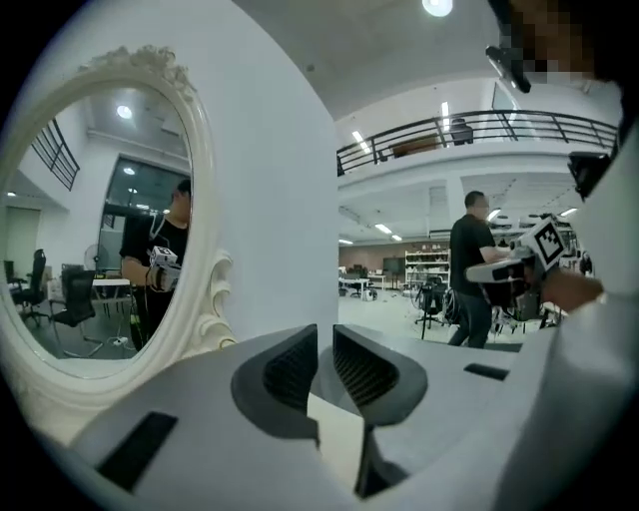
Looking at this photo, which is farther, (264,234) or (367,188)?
(367,188)

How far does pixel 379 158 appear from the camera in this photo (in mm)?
2526

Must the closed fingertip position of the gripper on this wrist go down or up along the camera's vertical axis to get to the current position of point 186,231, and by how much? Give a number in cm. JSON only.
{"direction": "up", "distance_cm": 9.5}

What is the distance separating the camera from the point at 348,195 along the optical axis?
2.774 m

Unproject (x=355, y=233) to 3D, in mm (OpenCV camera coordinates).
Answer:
(1192, -691, 5061)

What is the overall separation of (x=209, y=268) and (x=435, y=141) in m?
3.401

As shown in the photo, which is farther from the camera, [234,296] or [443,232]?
[443,232]

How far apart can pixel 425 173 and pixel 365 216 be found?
231.8cm

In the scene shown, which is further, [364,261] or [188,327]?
[364,261]

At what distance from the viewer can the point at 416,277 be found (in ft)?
17.318

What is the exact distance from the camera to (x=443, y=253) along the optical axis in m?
4.849

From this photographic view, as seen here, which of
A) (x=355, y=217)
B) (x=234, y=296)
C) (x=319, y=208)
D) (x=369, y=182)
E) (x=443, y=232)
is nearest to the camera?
(x=234, y=296)

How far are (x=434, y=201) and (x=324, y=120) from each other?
3.121 meters

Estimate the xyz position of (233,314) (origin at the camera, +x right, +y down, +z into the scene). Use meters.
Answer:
(-0.209, 0.147, 0.312)

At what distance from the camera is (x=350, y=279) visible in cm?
547.9

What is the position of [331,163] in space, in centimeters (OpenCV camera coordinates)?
(5.5, -46.5, 70.7)

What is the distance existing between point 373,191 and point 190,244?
2.759 m

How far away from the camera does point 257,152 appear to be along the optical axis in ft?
1.170

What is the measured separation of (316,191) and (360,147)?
314.0cm

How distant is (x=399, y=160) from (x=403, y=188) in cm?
46.7

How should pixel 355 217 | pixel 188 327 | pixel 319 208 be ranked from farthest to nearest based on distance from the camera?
1. pixel 355 217
2. pixel 319 208
3. pixel 188 327

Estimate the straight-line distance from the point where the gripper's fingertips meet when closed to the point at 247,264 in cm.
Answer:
30.8

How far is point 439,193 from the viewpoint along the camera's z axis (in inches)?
89.41

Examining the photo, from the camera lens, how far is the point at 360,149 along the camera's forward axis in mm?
2736

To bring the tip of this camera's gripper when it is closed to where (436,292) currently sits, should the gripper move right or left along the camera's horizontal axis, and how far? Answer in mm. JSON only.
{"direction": "right", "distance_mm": 2318}

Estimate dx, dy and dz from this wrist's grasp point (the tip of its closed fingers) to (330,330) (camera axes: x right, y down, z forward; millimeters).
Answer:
(37, 308, 539)

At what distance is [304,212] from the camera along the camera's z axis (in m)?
0.527
